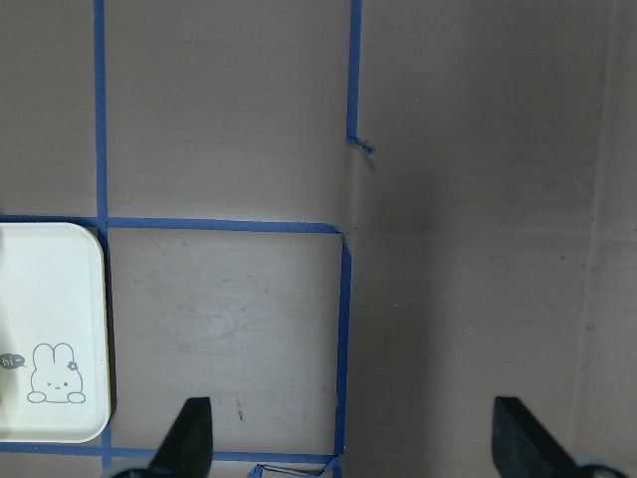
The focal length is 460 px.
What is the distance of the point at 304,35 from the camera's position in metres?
0.43

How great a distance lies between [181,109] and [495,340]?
383mm

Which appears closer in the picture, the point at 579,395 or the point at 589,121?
the point at 589,121

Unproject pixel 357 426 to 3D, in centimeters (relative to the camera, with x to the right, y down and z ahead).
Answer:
(3.8, 19.1, 47.5)

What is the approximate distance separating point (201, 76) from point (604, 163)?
396 mm

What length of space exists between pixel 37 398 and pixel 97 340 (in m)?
0.09

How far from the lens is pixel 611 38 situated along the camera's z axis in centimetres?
43.2

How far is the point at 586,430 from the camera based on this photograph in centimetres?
47.4

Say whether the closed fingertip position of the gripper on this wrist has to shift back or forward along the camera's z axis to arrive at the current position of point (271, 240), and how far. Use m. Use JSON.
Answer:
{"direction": "forward", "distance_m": 0.294}

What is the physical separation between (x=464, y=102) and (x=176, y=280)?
1.078 feet

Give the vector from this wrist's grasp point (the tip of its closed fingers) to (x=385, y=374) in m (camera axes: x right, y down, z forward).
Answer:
(0.053, 0.079, 0.308)

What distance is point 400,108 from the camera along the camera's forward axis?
44.0 cm

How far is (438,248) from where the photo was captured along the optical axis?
454 mm

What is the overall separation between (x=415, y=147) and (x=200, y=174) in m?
0.21

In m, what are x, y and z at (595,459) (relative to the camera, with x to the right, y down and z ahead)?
(0.286, 0.228, 0.478)

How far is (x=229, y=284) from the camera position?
1.508ft

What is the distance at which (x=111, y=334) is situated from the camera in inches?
18.32

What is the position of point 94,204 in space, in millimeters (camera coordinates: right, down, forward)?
(-222, -36, 451)

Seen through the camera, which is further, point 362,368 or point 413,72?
point 362,368

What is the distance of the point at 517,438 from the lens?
0.13 meters

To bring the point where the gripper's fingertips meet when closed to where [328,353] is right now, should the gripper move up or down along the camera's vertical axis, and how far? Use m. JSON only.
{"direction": "down", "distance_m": 0.056}

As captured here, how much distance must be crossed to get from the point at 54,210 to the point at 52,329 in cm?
11.9

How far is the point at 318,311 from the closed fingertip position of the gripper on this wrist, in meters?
0.30

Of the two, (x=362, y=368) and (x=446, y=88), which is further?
(x=362, y=368)

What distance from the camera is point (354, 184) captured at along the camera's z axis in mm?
448
